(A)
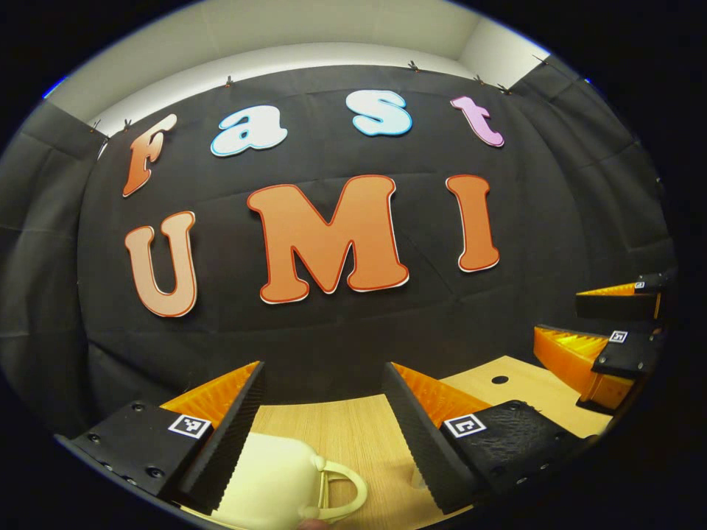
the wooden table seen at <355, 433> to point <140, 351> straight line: 77 centimetres
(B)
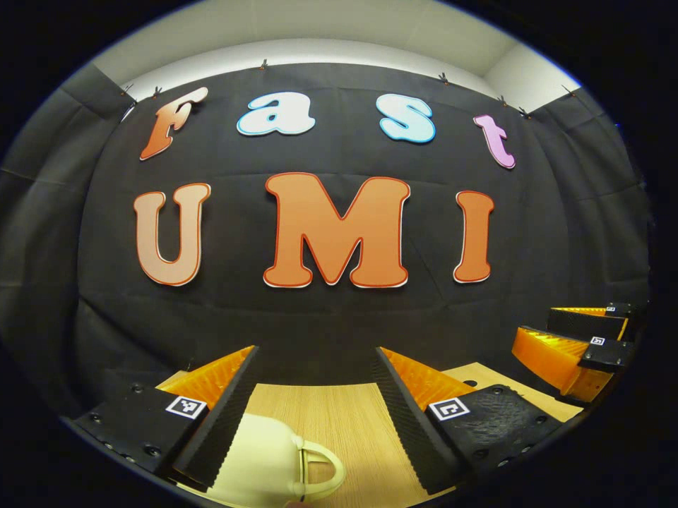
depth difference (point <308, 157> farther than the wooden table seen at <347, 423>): 17 centimetres
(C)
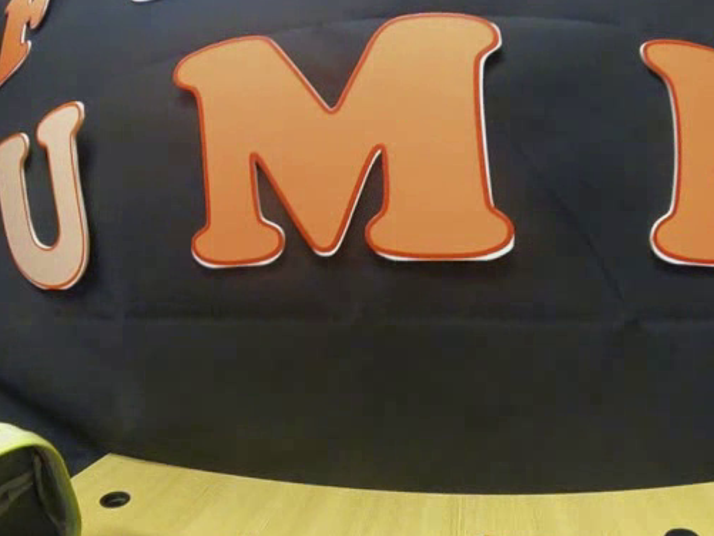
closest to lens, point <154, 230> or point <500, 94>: point <500, 94>
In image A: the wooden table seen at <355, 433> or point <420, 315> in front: the wooden table seen at <355, 433>
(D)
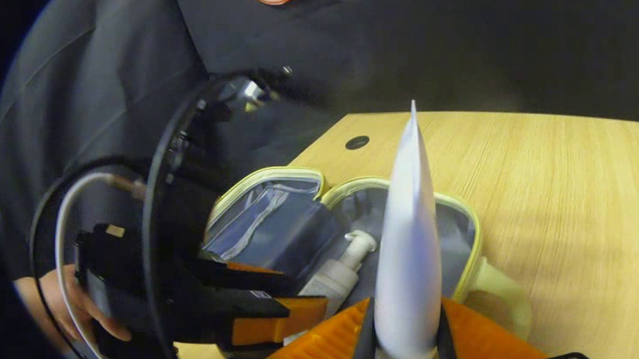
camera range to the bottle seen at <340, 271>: 28 centimetres
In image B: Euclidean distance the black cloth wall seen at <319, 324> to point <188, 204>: 52 centimetres
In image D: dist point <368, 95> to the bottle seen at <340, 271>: 47 centimetres
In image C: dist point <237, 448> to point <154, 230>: 39 centimetres
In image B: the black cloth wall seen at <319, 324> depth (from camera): 56 centimetres
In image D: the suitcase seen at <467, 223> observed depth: 25 centimetres
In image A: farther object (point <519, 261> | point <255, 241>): point <519, 261>
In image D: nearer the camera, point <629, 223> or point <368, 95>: point <629, 223>
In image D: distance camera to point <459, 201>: 26 centimetres
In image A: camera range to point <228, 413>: 7 centimetres
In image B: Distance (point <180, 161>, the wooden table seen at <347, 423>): 96 centimetres
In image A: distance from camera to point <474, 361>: 67 centimetres
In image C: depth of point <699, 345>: 44 centimetres
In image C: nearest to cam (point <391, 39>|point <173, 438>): point <391, 39>
